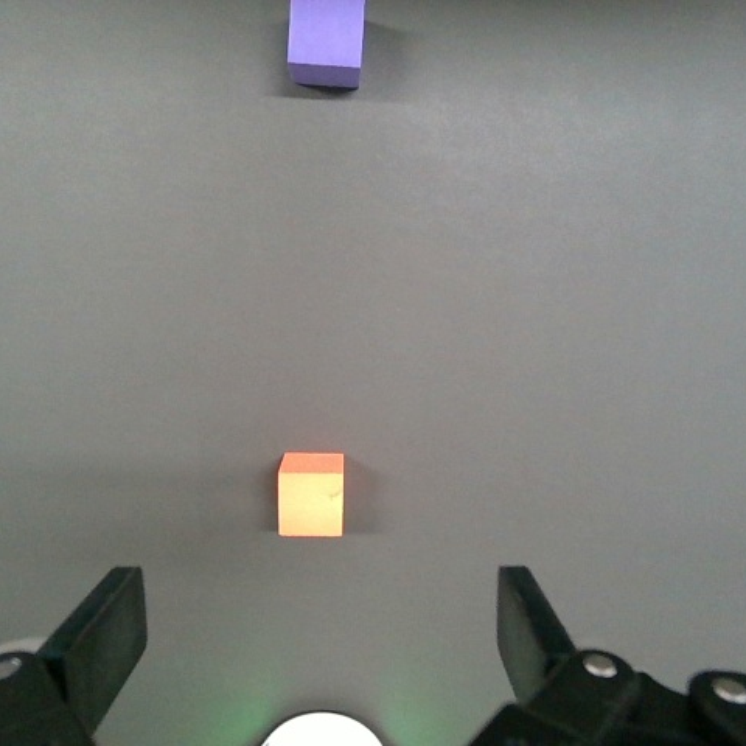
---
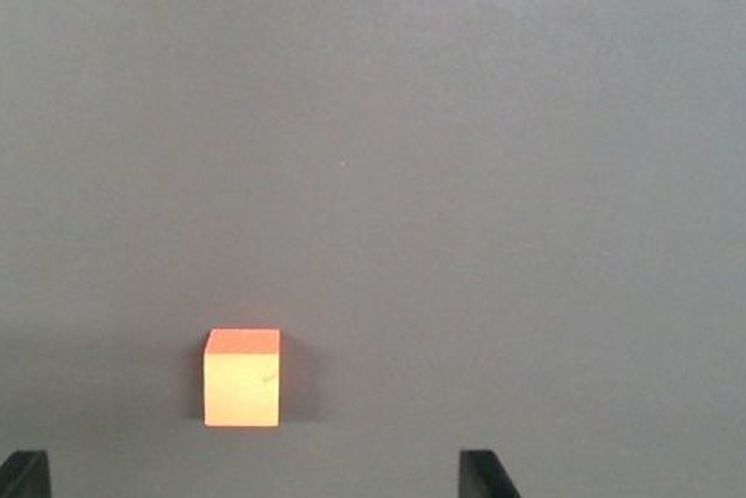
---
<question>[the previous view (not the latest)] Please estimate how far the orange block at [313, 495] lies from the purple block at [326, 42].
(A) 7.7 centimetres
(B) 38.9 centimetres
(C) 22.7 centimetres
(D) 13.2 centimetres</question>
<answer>(B) 38.9 centimetres</answer>
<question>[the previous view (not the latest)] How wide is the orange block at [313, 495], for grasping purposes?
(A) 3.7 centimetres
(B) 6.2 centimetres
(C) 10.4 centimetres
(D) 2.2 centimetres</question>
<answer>(B) 6.2 centimetres</answer>
